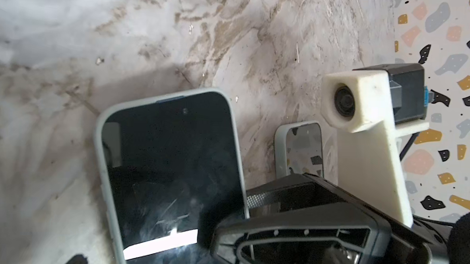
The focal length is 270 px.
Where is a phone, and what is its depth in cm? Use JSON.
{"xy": [170, 180], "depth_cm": 13.3}
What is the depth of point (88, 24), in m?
0.123
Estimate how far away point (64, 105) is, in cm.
11.4
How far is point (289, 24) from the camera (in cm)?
25.9
